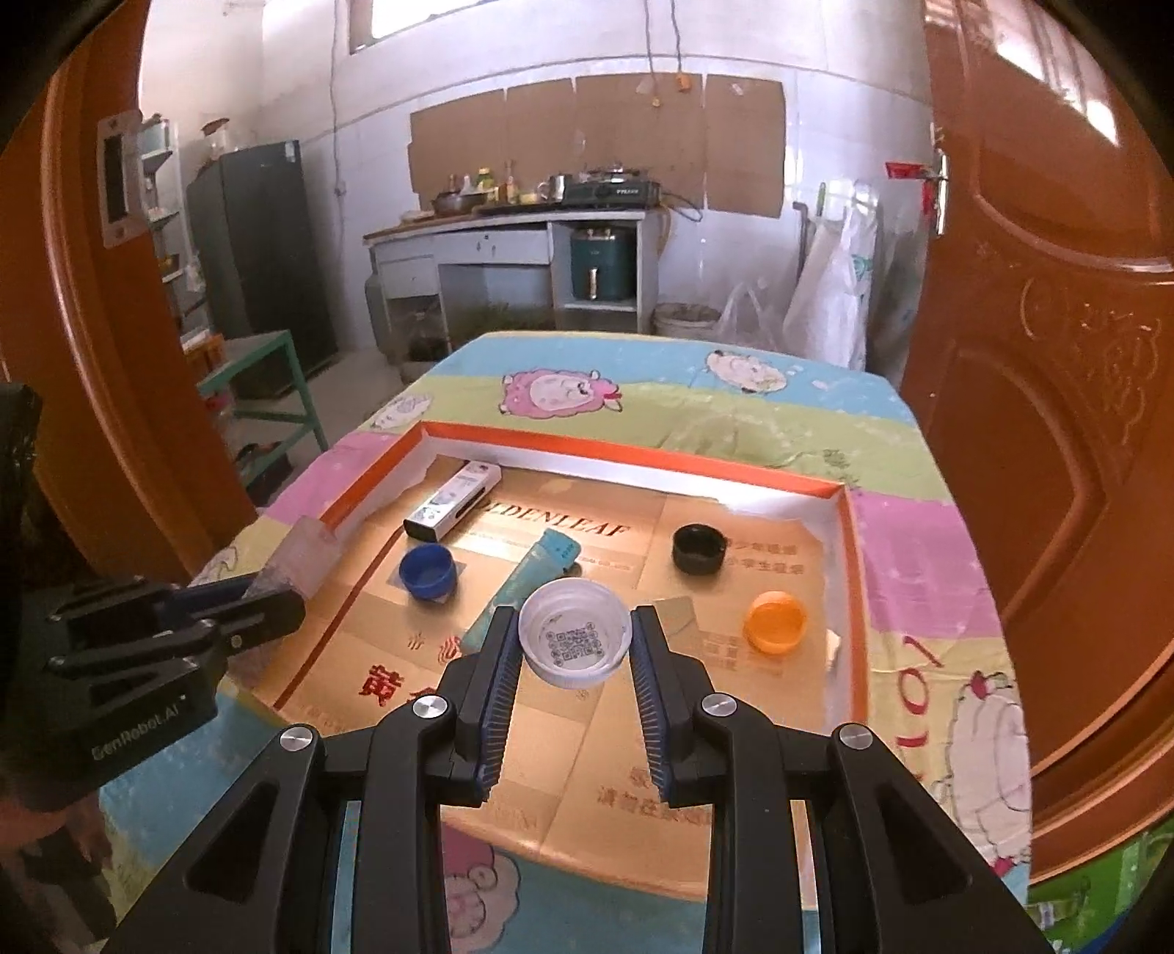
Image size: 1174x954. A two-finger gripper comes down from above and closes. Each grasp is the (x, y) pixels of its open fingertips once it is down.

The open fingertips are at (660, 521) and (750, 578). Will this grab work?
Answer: Yes

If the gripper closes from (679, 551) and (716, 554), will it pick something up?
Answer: No

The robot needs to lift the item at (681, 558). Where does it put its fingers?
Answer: [[653, 545], [743, 561]]

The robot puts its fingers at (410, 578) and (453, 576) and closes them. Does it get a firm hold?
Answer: No

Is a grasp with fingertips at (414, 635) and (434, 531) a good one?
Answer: No

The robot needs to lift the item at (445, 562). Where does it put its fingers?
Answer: [[388, 595], [474, 560]]

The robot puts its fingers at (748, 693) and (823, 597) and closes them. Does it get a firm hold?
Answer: No

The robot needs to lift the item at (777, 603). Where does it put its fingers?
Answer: [[726, 607], [819, 650]]

